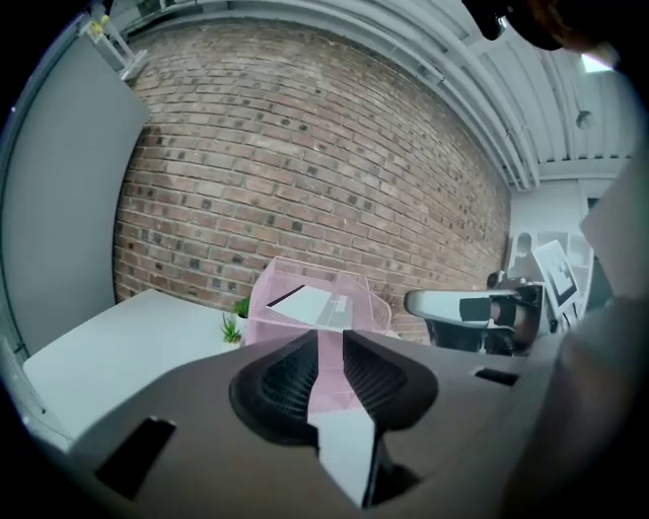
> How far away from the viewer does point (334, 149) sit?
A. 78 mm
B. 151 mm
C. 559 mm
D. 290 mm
C.
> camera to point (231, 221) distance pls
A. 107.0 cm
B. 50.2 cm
B.
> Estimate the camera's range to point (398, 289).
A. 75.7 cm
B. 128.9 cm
A.
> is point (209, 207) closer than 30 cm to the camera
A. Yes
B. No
B.
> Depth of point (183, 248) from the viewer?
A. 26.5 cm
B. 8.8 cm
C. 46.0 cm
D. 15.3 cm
C.
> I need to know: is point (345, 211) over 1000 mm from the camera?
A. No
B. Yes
A.
